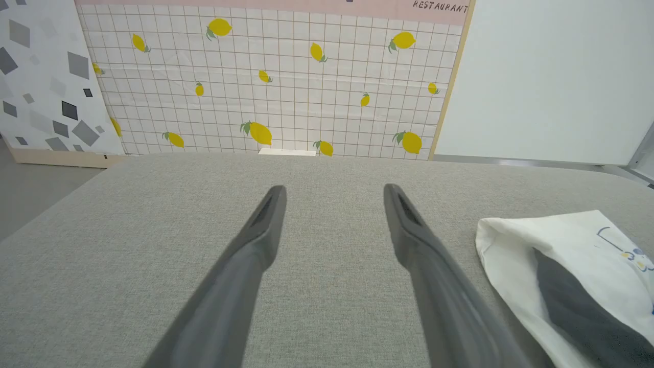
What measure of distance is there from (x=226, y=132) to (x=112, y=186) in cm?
63.7

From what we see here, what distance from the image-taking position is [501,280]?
0.807 ft

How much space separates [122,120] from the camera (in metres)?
0.966

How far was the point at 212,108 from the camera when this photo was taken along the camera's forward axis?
93.8cm

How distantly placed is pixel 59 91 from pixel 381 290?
4.313 feet

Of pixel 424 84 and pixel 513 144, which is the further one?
pixel 513 144

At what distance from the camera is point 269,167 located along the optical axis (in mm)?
440

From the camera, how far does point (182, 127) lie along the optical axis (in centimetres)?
98.0

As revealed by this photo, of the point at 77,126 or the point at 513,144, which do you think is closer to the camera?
the point at 77,126

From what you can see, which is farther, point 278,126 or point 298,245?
point 278,126

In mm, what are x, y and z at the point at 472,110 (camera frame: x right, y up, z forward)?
(647, 286, 1088)

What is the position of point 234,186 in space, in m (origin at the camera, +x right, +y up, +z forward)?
(-0.137, -0.016, 0.381)

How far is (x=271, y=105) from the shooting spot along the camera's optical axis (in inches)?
36.65

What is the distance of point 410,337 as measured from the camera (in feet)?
0.668

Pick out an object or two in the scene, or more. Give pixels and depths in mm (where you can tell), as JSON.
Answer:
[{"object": "lemon-print panel", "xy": [276, 76], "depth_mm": 878}, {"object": "garment", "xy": [566, 260]}]

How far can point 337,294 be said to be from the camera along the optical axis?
0.233m

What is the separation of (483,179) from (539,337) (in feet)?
0.920

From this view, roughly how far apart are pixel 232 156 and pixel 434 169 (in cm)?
37.0
